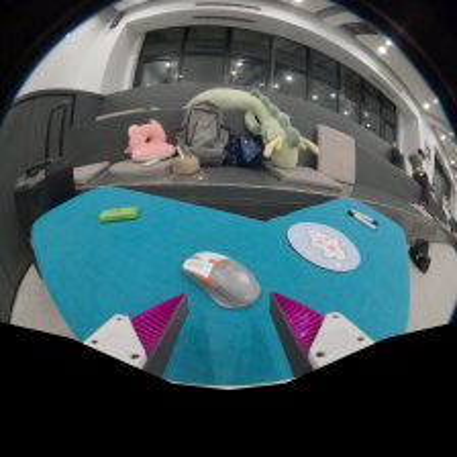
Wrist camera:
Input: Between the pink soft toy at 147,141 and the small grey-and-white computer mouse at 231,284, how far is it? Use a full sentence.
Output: A string stretched from the small grey-and-white computer mouse at 231,284 to the pink soft toy at 147,141 would measure 1.163 metres.
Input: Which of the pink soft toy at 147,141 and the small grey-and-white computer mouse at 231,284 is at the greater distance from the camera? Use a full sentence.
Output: Looking at the pink soft toy at 147,141 and the small grey-and-white computer mouse at 231,284, the one further back is the pink soft toy.
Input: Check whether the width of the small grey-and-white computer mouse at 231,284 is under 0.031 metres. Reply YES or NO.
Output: NO
